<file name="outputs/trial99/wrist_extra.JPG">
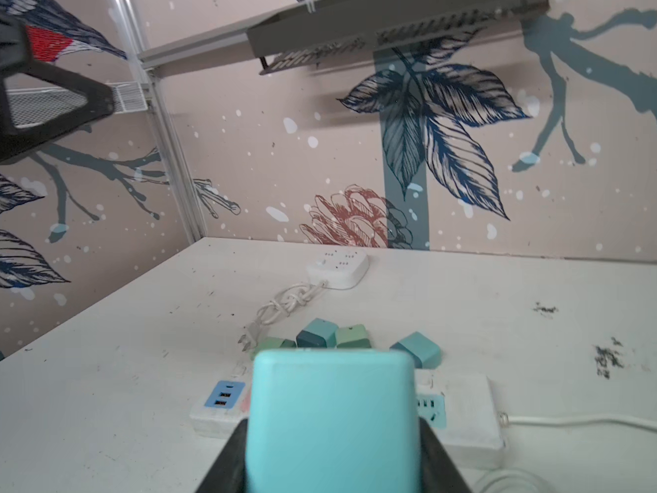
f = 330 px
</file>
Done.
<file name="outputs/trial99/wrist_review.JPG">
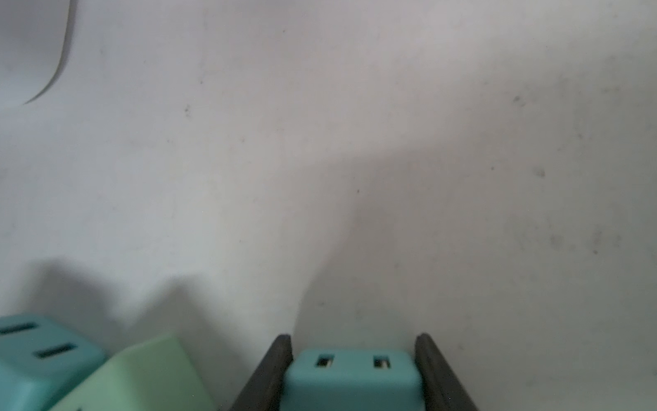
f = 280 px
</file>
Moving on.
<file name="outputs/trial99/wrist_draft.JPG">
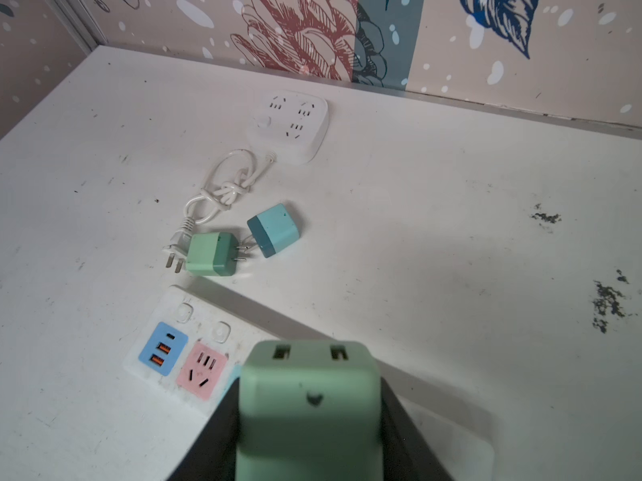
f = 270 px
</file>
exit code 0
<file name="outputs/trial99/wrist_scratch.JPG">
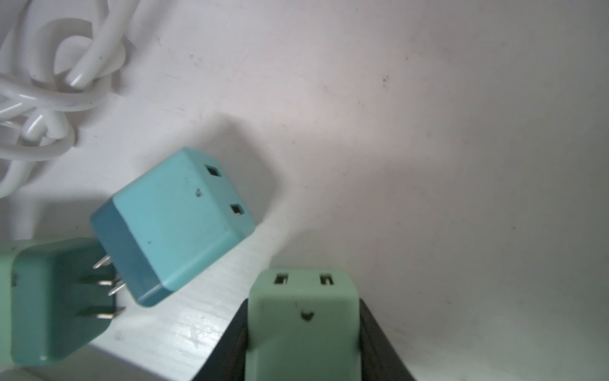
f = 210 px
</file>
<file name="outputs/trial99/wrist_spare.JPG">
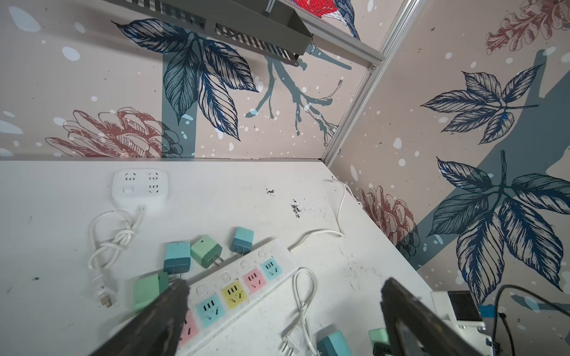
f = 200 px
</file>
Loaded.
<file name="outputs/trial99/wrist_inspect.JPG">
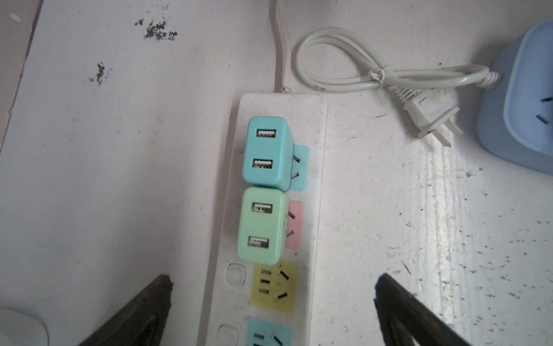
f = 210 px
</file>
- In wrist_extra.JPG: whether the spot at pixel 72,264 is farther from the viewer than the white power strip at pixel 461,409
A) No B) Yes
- B
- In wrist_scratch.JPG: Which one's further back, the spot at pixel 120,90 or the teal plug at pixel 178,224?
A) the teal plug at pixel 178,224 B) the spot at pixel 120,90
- B
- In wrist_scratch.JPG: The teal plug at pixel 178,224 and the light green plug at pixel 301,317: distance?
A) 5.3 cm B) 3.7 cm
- A
